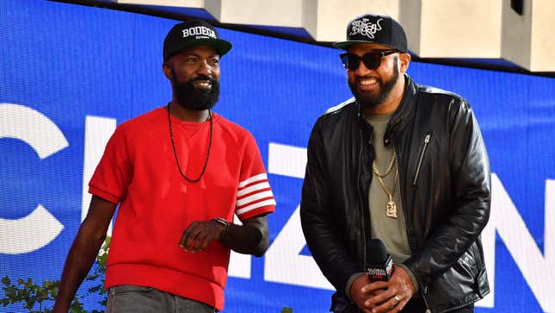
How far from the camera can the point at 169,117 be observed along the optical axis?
31.4ft

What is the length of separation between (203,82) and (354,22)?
34.9 inches

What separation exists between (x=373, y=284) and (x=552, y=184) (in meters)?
9.79

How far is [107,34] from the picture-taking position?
14425 mm

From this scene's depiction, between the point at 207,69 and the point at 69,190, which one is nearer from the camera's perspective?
the point at 207,69

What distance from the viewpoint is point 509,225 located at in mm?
17464

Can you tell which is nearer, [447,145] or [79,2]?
[447,145]

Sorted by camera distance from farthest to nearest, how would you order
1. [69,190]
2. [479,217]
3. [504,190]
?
1. [504,190]
2. [69,190]
3. [479,217]

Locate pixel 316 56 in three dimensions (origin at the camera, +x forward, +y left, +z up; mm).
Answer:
(16430, -306, 788)

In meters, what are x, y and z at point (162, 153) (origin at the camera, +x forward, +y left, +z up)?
(9.29, 0.51, 0.02)

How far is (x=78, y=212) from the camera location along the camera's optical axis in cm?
1399

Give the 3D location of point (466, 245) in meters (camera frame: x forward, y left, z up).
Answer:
(8.62, -0.78, -0.37)

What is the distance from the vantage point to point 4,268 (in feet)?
43.6

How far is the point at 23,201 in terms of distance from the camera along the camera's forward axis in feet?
44.4

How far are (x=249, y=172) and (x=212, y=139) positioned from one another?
25cm

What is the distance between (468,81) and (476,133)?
346 inches

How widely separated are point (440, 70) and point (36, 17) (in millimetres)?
4751

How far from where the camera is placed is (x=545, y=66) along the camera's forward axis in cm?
1859

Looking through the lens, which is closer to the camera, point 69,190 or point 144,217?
point 144,217

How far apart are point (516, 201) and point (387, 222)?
8868 millimetres

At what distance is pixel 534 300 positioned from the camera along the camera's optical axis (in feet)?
57.5

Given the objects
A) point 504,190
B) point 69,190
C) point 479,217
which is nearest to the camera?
point 479,217

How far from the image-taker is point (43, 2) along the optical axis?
14.0 meters
